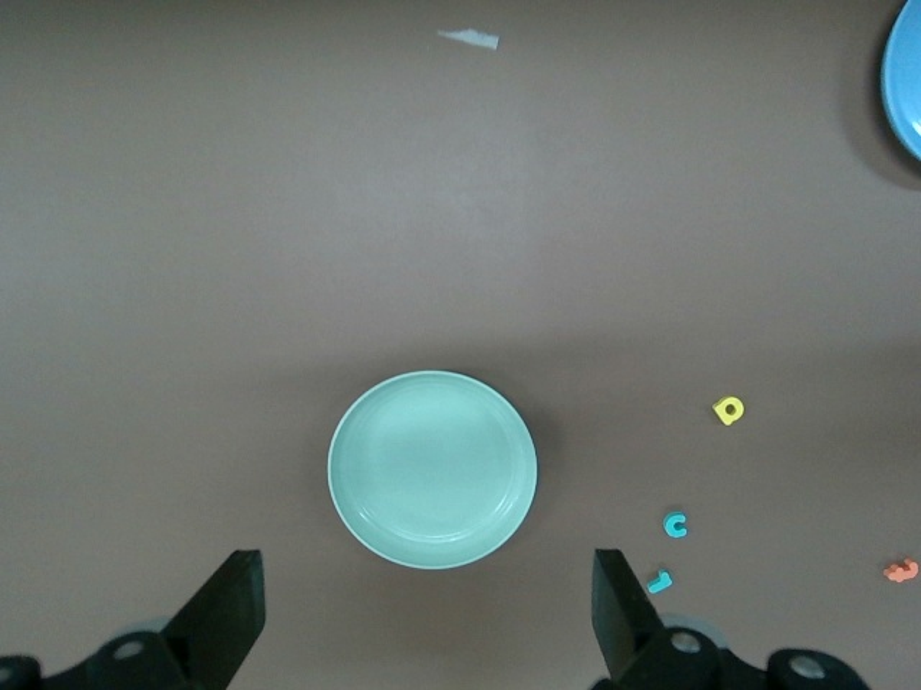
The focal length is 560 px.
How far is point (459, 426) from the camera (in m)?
0.541
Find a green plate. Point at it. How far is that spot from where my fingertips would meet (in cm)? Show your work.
Where the fingertips would meet: at (429, 562), depth ≈ 16.4 cm
Green plate: at (433, 459), depth ≈ 54.6 cm
Forward = object depth - fingertip depth = 54.6 - 16.4 = 38.2 cm
Right of the fingertips ≈ -2.0 cm
Down from the fingertips ≈ 4.3 cm
Straight-line distance = sqrt(forward^2 + right^2 + down^2) = sqrt(38.2^2 + (-2.0)^2 + 4.3^2) = 38.5 cm
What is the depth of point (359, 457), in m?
0.541
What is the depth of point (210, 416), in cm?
54.3
